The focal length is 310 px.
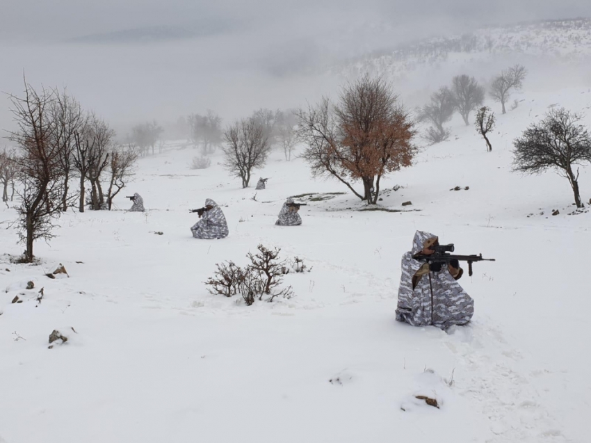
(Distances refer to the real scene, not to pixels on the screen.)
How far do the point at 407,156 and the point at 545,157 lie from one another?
7.29 metres

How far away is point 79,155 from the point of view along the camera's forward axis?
20703 millimetres

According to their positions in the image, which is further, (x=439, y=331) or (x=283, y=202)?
(x=283, y=202)

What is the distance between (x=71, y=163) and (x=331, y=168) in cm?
1909

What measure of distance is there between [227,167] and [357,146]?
4009cm

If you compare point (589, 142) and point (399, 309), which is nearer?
point (399, 309)

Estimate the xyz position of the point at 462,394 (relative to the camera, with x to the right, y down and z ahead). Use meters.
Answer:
(1.63, 1.69, 3.03)

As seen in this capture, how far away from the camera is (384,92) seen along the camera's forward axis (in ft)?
73.9

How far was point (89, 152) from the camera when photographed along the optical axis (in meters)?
21.8

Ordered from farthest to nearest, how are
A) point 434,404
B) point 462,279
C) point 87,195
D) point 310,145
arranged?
point 87,195 > point 310,145 > point 462,279 > point 434,404

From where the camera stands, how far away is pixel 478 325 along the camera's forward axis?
4.41 metres

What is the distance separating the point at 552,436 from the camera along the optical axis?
2.55m

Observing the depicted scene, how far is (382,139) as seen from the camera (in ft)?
66.4

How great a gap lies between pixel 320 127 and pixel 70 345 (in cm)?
2280

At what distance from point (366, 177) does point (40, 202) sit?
59.4 feet

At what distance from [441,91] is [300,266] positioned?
212 ft

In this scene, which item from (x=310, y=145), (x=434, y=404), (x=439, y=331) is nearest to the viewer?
(x=434, y=404)

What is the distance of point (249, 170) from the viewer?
36.9 metres

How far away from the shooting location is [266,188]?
1320 inches

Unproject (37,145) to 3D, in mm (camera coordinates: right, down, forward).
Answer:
(-5295, -1572, 6383)

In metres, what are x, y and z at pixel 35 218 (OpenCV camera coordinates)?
(-6.06, -0.06, 7.25)

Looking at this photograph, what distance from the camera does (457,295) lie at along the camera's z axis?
433cm

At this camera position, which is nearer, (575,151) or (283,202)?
(575,151)
